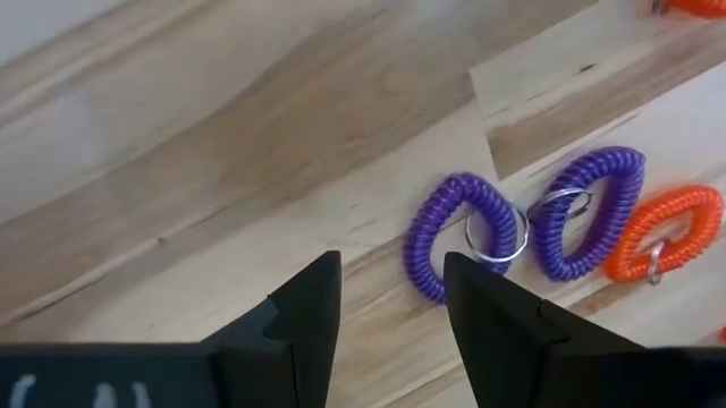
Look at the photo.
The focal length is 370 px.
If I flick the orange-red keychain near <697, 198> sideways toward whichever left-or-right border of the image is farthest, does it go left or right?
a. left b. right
a
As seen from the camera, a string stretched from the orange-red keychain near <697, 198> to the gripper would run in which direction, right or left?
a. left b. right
a
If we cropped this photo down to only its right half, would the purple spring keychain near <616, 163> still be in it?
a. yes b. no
a
